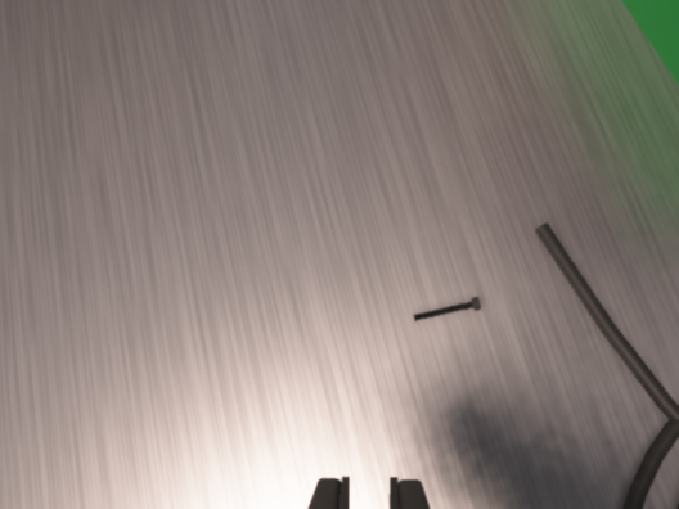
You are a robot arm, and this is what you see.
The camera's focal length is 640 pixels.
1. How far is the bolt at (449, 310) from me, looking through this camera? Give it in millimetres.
215 millimeters
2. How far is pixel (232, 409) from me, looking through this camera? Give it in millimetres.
223 millimeters
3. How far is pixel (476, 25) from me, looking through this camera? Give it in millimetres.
247 millimeters
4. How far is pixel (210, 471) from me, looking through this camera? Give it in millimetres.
218 millimeters
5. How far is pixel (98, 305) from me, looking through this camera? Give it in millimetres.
243 millimeters
